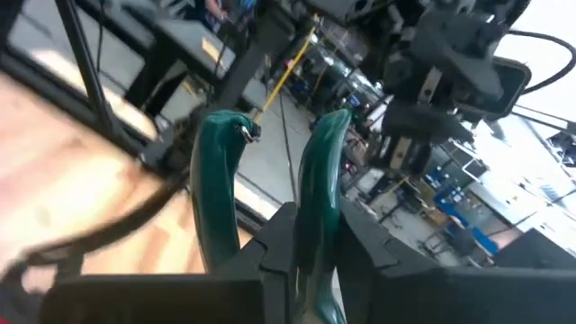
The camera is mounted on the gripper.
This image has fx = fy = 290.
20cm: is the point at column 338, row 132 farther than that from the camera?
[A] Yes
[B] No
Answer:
B
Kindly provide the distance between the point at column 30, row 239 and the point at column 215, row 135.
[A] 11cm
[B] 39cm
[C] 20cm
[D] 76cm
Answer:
B
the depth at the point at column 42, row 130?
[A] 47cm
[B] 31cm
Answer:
A
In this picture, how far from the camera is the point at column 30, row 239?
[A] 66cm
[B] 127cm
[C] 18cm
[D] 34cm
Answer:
D
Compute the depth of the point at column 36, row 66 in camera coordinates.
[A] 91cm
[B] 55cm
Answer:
B
